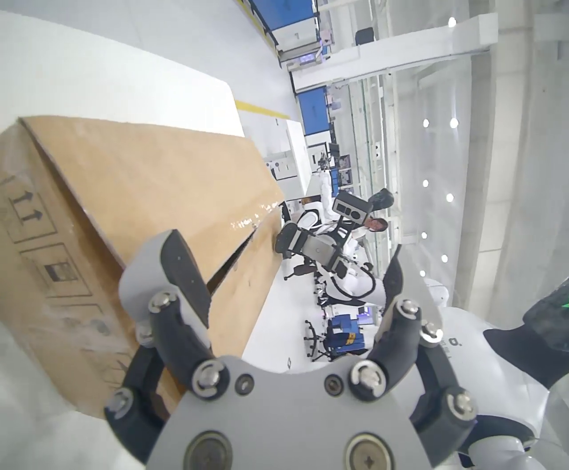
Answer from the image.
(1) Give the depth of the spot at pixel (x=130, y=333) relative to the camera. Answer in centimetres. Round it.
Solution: 12
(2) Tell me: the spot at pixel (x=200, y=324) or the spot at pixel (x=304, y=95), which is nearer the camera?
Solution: spot at pixel (x=200, y=324)
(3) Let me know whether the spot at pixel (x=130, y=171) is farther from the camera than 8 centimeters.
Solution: Yep
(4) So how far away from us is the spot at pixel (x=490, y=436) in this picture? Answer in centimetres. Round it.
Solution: 33
